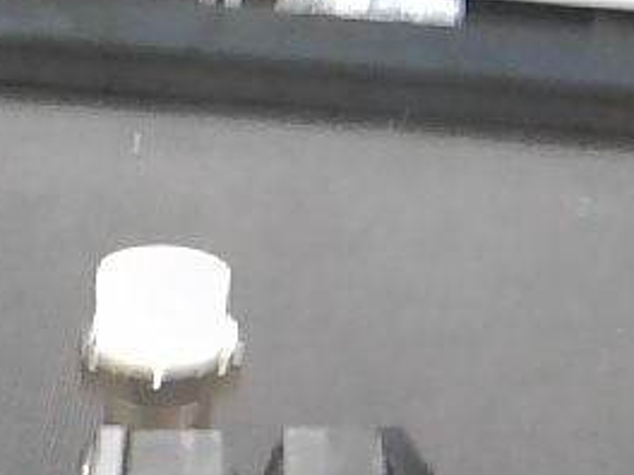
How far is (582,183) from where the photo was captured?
84.2 centimetres

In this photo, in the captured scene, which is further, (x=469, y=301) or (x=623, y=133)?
(x=623, y=133)

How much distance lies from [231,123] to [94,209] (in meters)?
0.228

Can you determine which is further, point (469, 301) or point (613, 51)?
point (613, 51)

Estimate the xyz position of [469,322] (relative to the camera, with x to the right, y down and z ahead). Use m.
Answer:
(0.076, 0.042, 0.599)

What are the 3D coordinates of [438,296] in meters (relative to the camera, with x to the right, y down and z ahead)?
(0.063, 0.031, 0.628)

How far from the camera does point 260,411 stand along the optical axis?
1.607 feet

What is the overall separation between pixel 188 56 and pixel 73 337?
445 millimetres

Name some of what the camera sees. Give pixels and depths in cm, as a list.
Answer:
- white-capped valve [159,327]: 34.5 cm

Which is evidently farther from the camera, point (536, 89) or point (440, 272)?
point (536, 89)

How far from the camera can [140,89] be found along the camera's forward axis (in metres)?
0.945

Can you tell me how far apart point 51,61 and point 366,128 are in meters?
0.257

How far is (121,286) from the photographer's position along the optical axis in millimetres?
356

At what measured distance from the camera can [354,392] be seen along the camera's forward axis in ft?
1.688

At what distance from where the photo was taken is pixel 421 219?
0.740 m

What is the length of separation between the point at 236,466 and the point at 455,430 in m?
0.093

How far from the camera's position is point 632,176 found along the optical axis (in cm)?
87.3

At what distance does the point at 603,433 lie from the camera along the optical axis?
50.5cm
